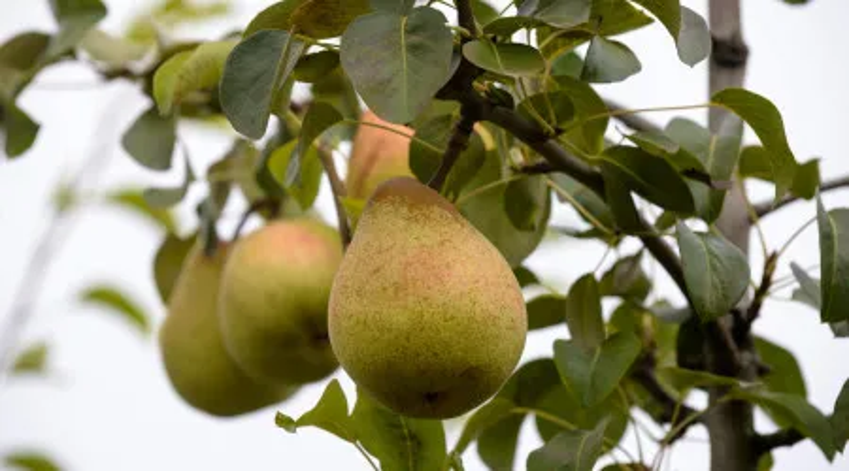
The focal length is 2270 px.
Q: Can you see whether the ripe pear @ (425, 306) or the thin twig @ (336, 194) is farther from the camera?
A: The thin twig, I'd say.
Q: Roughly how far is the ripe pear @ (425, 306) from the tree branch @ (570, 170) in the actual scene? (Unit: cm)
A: Around 15.5 cm, point to point.
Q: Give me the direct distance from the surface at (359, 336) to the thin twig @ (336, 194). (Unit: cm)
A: It comes to 24.5 cm.
